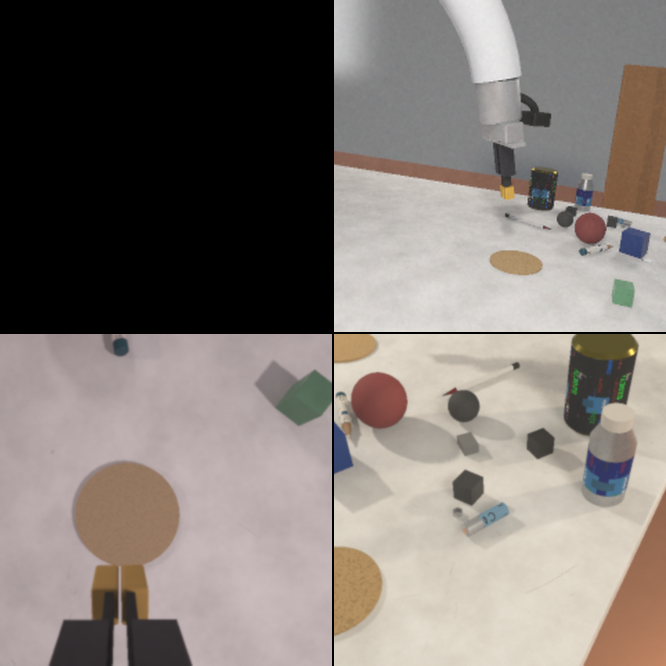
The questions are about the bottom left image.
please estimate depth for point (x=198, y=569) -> Maybe 25 cm.
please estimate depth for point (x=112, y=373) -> Maybe 24 cm.
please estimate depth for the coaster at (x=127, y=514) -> Maybe 24 cm.
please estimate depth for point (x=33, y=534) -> Maybe 22 cm.
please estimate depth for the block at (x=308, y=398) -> Maybe 24 cm.
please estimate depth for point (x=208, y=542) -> Maybe 25 cm.
